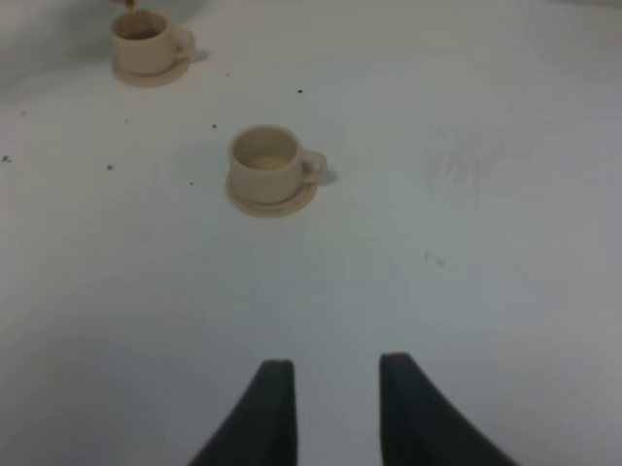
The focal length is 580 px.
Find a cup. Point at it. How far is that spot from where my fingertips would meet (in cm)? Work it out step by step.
Where the fingertips would meet: pixel (331, 386), depth ≈ 12.0 cm
Cup: pixel (282, 157), depth ≈ 47.0 cm
Ahead = object depth - fingertip depth = 47.0 - 12.0 = 35.0 cm
Right of the fingertips ≈ -2.6 cm
Down from the fingertips ≈ -9.4 cm
Total distance = sqrt(ahead^2 + right^2 + down^2) = sqrt(35.0^2 + (-2.6)^2 + (-9.4)^2) = 36.3 cm
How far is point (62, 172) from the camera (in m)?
0.492
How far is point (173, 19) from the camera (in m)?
0.639
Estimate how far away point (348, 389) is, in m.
0.366
